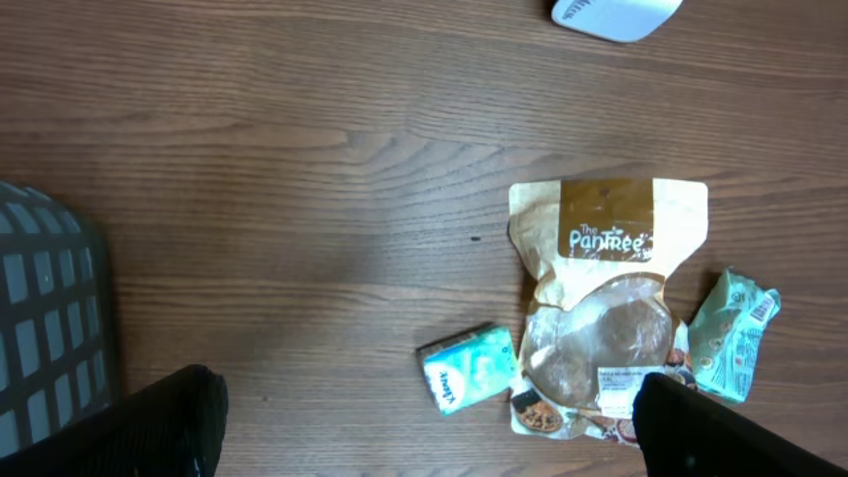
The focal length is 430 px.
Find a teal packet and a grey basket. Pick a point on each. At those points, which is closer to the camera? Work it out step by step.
Teal packet: at (737, 312), depth ~ 39.4 cm
Grey basket: at (57, 326), depth ~ 23.6 cm
Comparison: 23.6 < 39.4
Closer: grey basket
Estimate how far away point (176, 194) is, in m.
0.328
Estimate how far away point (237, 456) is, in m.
0.348
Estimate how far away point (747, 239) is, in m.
0.420
